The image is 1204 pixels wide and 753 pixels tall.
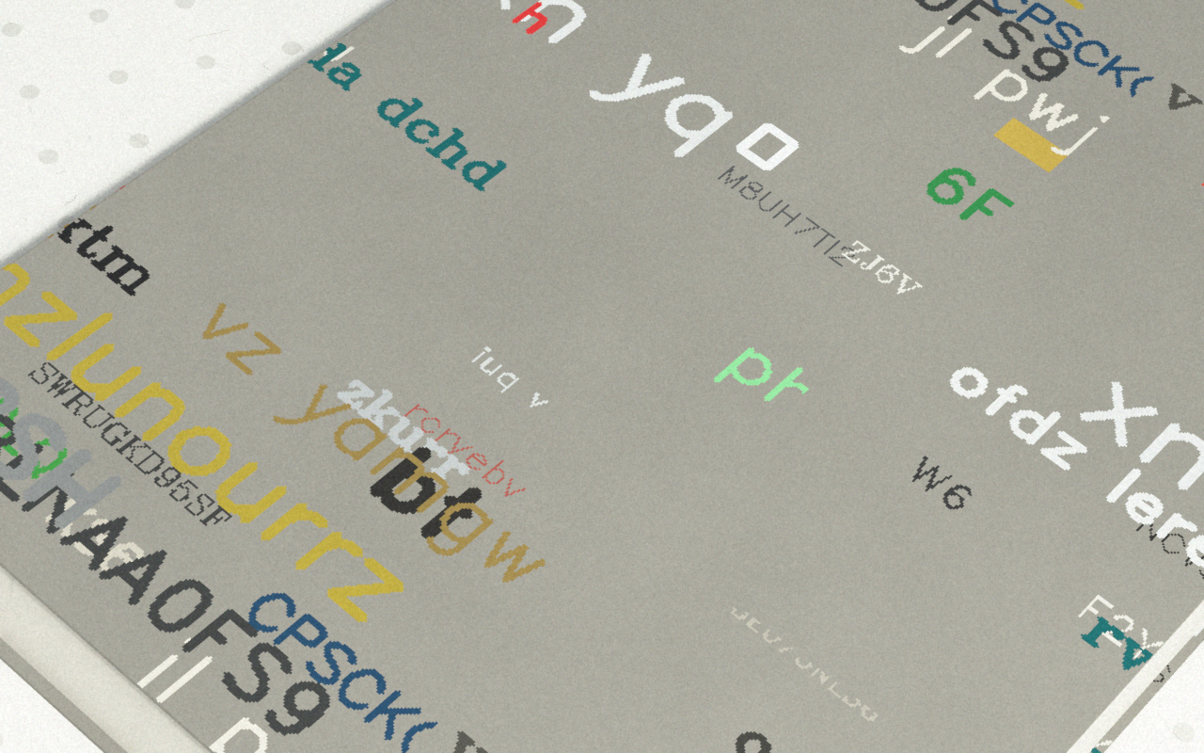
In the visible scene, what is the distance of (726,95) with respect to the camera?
1.359ft

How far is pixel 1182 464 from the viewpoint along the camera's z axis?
0.378m

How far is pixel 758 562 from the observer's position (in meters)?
0.359

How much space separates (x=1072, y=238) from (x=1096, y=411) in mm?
34

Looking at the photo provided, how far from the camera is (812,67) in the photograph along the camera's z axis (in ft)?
1.379

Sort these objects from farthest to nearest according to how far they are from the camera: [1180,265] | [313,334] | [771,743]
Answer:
[1180,265] > [313,334] > [771,743]

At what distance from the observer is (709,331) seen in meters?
0.384

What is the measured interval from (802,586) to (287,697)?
7.3 cm

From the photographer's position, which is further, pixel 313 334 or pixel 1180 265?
pixel 1180 265

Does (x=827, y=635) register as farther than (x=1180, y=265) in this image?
No

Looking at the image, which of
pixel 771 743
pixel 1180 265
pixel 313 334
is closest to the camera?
pixel 771 743

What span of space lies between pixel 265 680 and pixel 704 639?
5.9 cm

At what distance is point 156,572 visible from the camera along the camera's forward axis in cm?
34.8

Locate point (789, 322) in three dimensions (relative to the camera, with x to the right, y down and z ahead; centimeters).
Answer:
(2.8, -0.8, 38.7)

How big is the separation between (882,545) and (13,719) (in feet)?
0.409

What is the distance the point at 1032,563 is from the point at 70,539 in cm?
13.3

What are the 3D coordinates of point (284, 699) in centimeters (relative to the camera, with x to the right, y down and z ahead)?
(-4.1, 4.2, 33.8)

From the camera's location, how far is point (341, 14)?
456mm

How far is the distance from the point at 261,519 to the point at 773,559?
7.1 centimetres

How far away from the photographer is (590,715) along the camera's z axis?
0.341 metres

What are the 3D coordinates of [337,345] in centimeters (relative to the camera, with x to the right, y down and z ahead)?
(-3.8, -0.4, 37.5)

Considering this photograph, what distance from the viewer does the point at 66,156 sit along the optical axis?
429 mm
